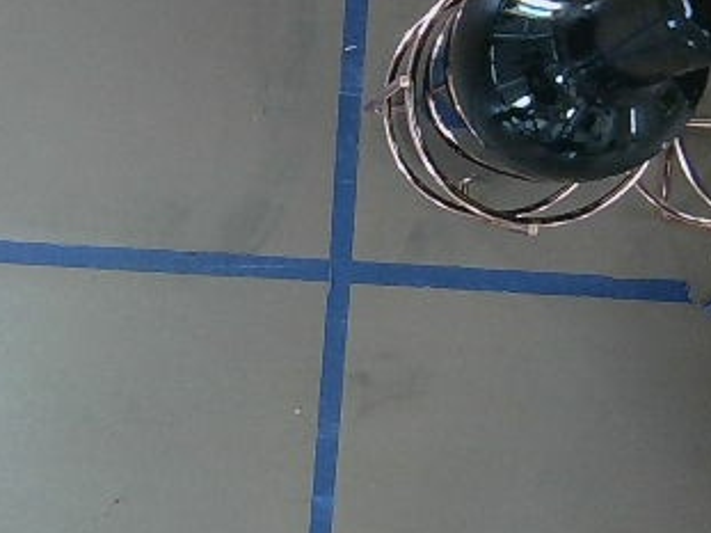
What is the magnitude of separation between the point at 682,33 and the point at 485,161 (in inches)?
4.65

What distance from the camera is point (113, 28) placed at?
44.9 centimetres

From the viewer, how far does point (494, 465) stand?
1.578 ft

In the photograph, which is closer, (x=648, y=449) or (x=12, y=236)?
(x=12, y=236)

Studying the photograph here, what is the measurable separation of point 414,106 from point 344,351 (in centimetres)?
15.4

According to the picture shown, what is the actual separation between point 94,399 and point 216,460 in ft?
0.200

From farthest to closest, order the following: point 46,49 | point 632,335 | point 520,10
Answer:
point 632,335, point 46,49, point 520,10

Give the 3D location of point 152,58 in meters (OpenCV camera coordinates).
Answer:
(-0.088, -0.090, 0.451)

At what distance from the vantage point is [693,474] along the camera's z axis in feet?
1.604

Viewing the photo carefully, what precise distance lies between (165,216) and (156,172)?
0.063 feet

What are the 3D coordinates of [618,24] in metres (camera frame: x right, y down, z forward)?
(0.058, -0.054, 0.242)

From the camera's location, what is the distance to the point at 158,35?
0.450m

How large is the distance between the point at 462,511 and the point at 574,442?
5.9cm

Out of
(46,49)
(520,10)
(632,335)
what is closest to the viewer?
(520,10)

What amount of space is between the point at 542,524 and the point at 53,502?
22.1 centimetres

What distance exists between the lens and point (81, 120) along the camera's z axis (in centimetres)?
45.1

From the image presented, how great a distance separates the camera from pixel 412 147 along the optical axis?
46.1cm

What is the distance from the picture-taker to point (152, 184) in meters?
0.456

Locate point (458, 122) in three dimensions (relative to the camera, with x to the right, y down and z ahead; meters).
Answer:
(0.031, -0.044, 0.329)

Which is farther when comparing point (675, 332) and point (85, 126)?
point (675, 332)

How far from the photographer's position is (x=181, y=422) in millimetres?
467

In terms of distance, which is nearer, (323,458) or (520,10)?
(520,10)

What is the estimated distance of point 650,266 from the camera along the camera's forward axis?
478 millimetres
